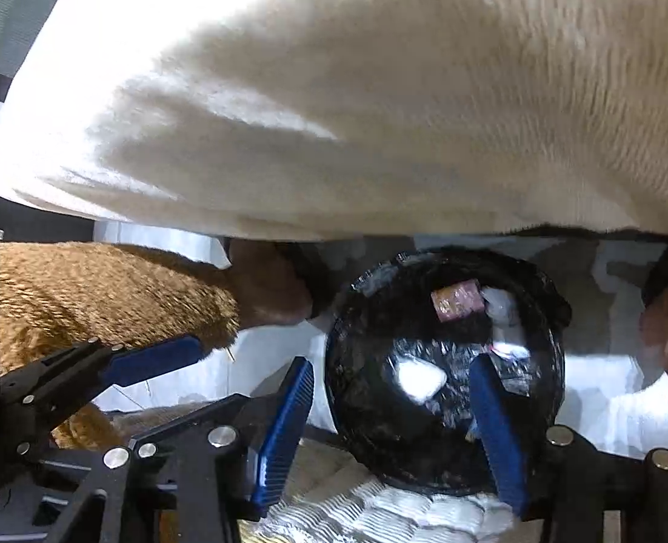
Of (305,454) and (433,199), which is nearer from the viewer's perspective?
(433,199)

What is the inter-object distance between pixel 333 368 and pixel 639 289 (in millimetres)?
371

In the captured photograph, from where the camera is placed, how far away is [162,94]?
86mm

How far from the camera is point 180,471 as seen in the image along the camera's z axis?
6.5 cm

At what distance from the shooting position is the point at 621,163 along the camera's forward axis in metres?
0.071

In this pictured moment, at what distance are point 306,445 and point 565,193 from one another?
1.301ft

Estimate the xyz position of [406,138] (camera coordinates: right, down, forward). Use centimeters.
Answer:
(1.8, -3.5, 9.1)

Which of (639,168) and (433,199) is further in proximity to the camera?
(433,199)

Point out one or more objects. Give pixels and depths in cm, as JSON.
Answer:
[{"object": "pink wrapper", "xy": [456, 301], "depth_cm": 44.4}]

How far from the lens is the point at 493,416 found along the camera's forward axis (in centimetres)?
8.5

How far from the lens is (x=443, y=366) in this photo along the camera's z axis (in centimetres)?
44.6

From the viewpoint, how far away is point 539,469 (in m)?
0.061

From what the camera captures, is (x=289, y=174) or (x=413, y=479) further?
(x=413, y=479)

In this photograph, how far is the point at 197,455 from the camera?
0.070m

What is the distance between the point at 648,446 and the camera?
0.978 ft

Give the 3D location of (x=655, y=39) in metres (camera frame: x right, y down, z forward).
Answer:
(0.050, -0.039, 0.034)

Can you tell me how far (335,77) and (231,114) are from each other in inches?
1.34

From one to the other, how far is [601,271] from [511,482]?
0.408m
